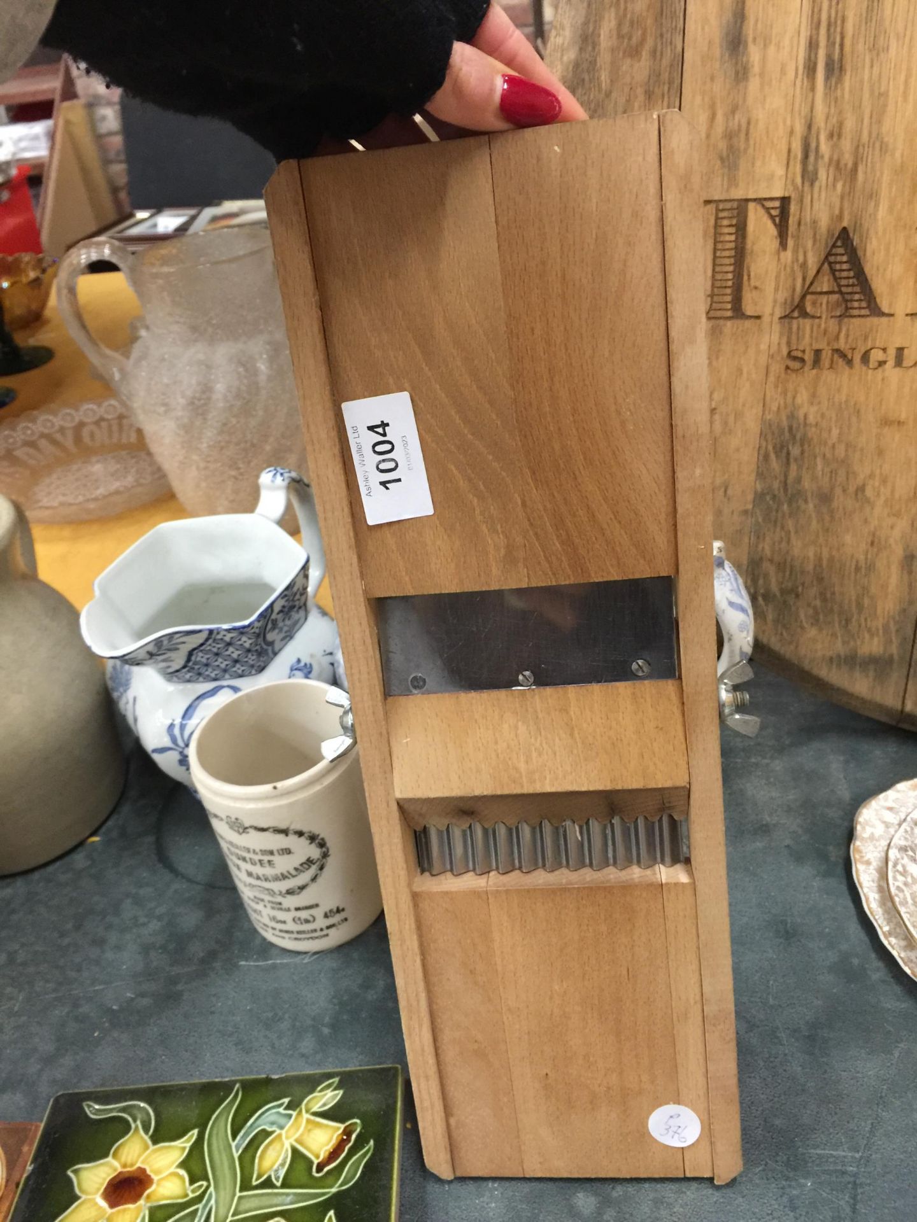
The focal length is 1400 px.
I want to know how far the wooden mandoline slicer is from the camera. 0.533 m.
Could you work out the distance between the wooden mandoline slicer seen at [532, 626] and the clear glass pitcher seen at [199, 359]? 0.456 m.
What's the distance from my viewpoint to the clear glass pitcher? 0.909 m.
